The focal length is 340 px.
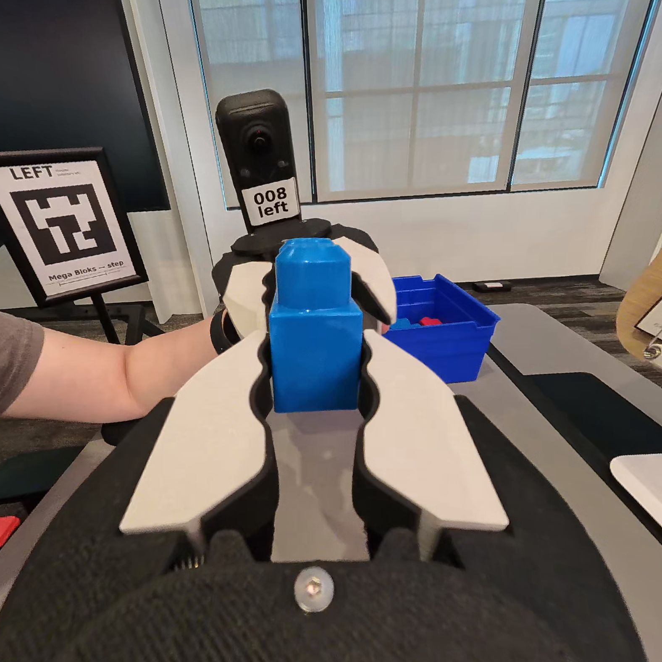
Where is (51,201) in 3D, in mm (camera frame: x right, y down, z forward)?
(-602, -274, 731)

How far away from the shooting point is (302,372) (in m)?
0.117

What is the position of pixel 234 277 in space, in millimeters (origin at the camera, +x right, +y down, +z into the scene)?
(-57, -30, 202)

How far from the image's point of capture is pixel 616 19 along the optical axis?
2.455m

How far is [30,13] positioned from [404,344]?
151.9 cm

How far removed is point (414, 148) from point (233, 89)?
1371mm

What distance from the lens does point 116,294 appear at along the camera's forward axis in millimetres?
2874

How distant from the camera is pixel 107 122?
1180 millimetres

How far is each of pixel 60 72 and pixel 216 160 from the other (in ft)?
4.993

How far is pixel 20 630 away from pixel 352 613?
0.158 feet

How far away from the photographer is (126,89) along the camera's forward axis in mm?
1149

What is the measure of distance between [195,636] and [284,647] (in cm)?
1.2

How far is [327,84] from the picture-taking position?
2507mm

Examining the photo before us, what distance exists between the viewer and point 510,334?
24.50 inches

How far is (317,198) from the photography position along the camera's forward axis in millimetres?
2768

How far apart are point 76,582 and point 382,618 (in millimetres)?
48

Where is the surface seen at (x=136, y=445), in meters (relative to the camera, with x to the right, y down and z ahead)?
(-0.045, 0.027, 0.075)

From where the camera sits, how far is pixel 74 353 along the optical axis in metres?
0.366
